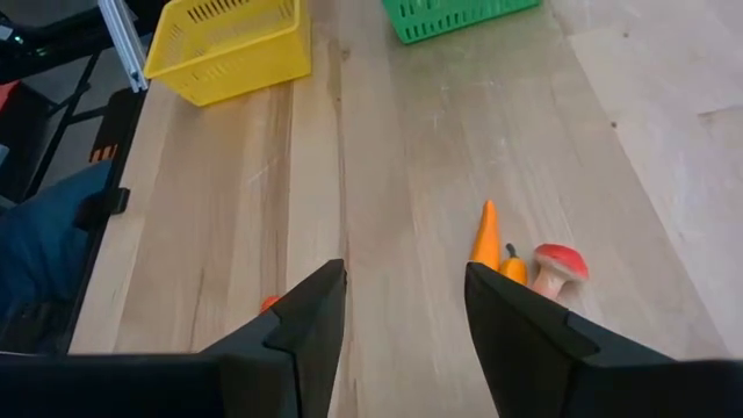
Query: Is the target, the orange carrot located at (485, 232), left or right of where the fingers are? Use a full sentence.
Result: To line up with the orange carrot located at (485, 232), the gripper must shift right.
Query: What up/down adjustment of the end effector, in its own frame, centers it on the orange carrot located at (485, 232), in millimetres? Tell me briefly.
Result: Shift 36 mm down.
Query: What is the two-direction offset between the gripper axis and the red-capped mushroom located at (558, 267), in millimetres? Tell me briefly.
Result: Move 86 mm to the right and 40 mm down.
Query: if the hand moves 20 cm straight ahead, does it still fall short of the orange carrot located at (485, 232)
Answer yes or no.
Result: No
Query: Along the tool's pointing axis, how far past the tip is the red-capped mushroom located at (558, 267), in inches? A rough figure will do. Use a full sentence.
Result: Depth-wise, along the approach, the red-capped mushroom located at (558, 267) lies in front of the fingers by 3 in.
